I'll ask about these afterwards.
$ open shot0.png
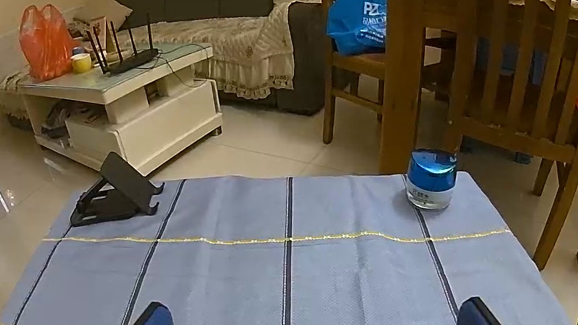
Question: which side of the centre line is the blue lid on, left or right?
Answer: right

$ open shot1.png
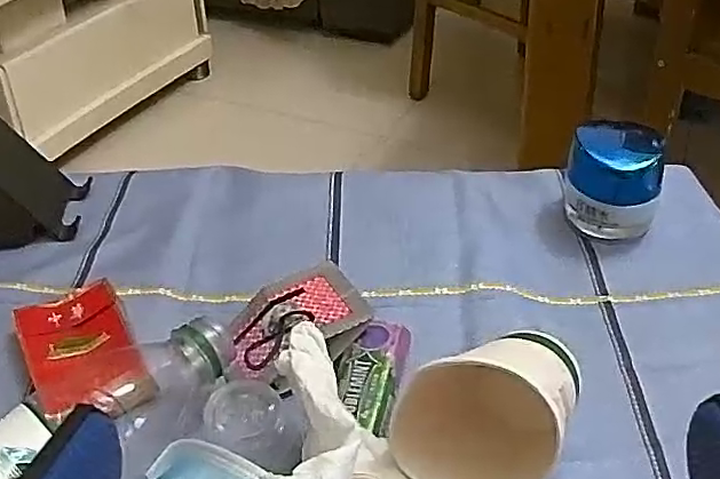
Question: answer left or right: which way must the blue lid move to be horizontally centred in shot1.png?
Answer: left

